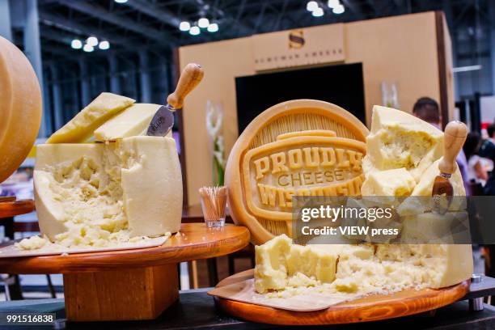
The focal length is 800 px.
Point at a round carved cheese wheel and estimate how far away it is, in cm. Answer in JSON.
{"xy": [292, 162], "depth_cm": 185.3}
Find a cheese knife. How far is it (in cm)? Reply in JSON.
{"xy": [448, 166], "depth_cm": 154.3}
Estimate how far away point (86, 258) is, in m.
1.483
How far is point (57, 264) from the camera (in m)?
1.487
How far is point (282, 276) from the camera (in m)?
1.639
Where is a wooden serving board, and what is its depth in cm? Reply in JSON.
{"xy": [345, 309], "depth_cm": 148.4}
